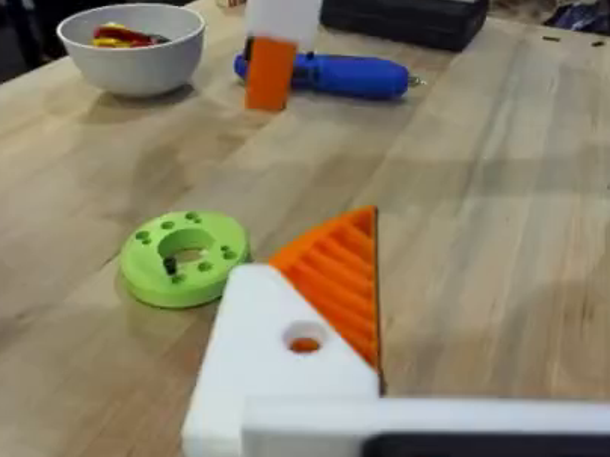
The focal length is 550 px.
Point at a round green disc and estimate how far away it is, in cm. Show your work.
Location: (184, 249)
Edge pixels: (121, 259), (246, 259)
Size in pixels = 246 - 121 = 125 px
Physical size ≈ 8.5 cm
Distance = focal length × physical size / size in pixels = 550 × 8.5 / 125 = 37.4 cm
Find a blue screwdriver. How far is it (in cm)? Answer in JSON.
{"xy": [341, 76], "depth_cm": 62.9}
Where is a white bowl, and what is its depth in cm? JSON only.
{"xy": [144, 71], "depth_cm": 57.1}
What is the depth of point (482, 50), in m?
0.81
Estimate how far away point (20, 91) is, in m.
0.62
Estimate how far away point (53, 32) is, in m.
2.63
